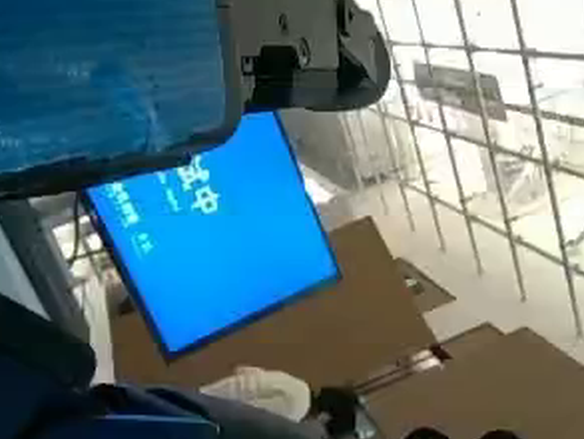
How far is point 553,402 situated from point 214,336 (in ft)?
6.605

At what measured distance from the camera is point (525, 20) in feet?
12.933

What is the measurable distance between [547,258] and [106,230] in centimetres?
353.5

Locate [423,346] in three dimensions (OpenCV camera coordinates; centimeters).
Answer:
(68.0, 66.4, 409.0)

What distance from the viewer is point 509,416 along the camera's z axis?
9.740ft

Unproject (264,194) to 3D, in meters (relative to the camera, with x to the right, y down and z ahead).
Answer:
(-0.049, -0.040, 1.336)

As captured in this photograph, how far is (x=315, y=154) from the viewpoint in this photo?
5.888 metres

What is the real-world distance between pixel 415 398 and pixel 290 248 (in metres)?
2.071

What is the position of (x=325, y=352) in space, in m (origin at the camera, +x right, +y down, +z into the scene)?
(0.170, 0.685, 4.006)

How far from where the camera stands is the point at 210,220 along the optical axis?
1317 millimetres

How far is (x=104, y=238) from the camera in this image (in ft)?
4.180

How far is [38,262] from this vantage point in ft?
3.816

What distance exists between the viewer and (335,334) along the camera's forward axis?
13.369ft

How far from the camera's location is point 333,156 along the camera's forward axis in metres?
5.908

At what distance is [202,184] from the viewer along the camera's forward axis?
51.13 inches

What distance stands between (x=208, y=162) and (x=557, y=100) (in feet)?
9.865
